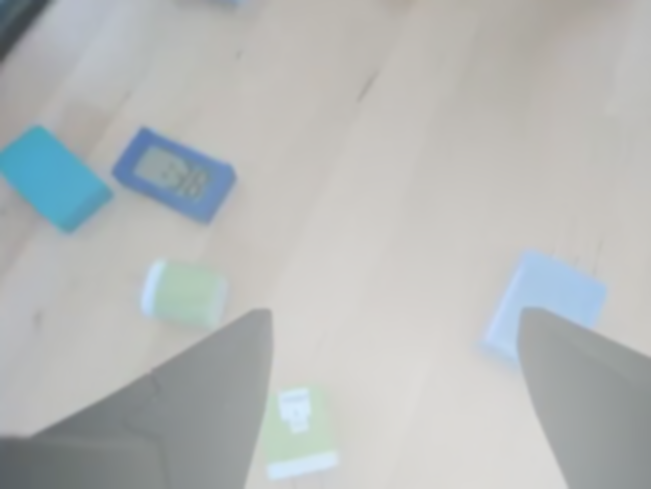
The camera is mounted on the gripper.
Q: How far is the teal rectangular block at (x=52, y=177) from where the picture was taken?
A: 29.8 cm.
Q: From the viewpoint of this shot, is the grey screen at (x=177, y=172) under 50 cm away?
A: Yes.
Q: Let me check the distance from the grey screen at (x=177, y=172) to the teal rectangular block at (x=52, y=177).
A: 7.1 cm.
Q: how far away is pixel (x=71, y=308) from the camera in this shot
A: 28.9 cm.
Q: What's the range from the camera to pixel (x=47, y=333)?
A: 28.5 cm.
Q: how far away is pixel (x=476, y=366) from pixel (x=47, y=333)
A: 23.4 cm.
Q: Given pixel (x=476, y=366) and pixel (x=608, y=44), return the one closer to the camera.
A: Pixel (x=476, y=366).
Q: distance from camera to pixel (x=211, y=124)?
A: 32.4 cm.
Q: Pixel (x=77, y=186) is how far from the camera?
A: 29.7 cm.
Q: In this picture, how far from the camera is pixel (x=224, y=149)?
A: 31.8 cm.
